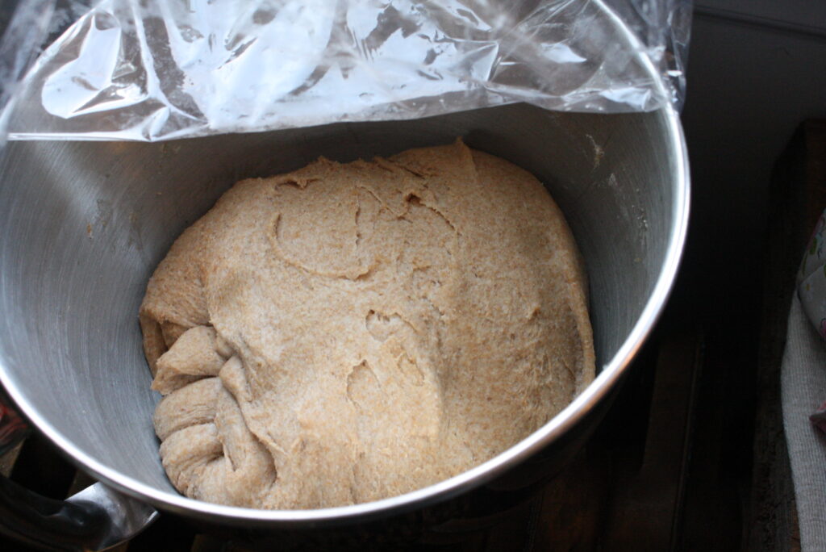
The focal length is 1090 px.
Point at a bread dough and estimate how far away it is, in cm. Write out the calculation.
Location: (365, 330)
Edges: (160, 403), (576, 257)
Size in pixels = √((576 − 160)² + (403 − 257)²) = 441 px
Actual size ≈ 17.5 cm
Distance = focal length × actual size / size in pixels = 1090 × 17.5 / 441 = 43.3 cm
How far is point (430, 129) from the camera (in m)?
0.48
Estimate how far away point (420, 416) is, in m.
0.41
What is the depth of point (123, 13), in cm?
41.9
